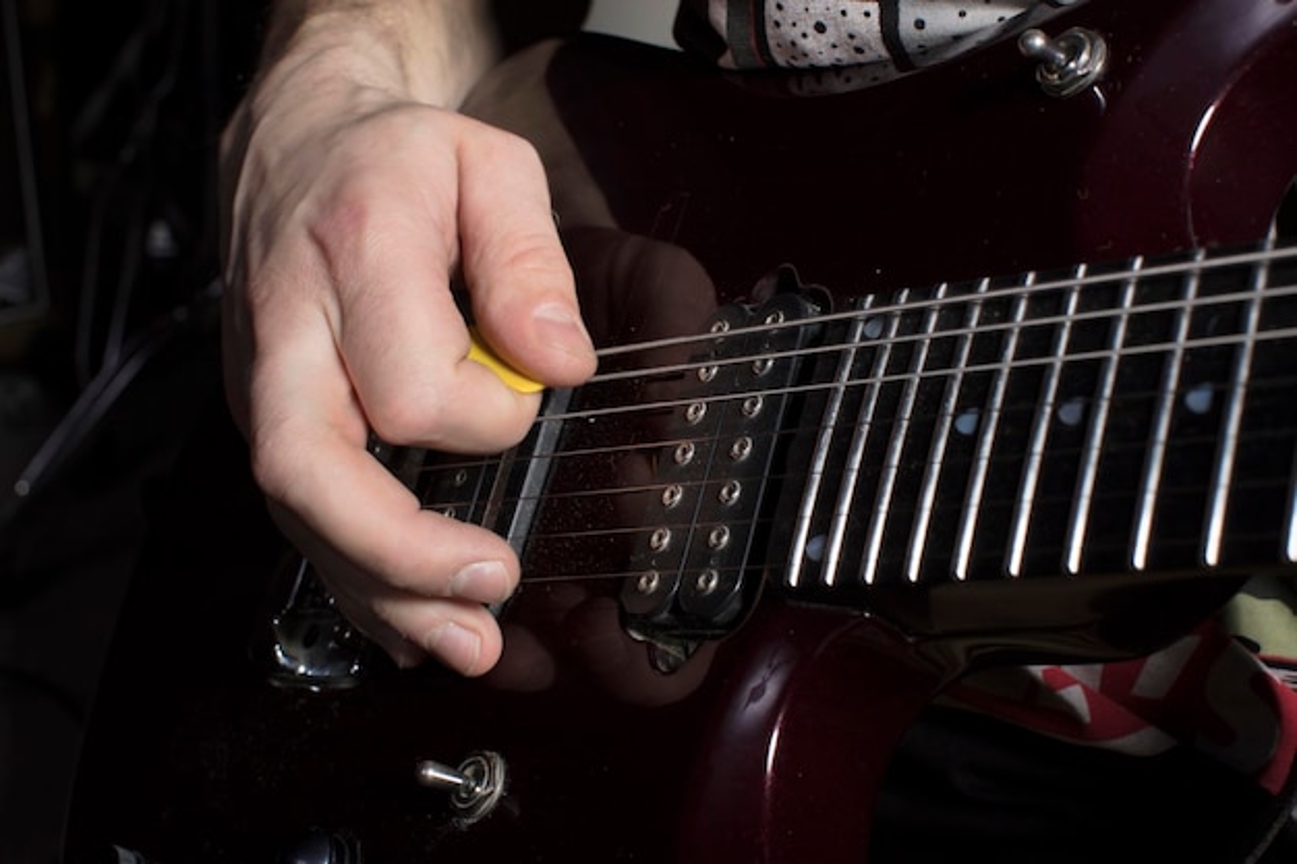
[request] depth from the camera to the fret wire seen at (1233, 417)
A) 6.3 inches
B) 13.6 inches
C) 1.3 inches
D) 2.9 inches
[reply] B
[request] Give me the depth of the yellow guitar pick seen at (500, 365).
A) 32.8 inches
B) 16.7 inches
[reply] B
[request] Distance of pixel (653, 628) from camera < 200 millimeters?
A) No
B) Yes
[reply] A
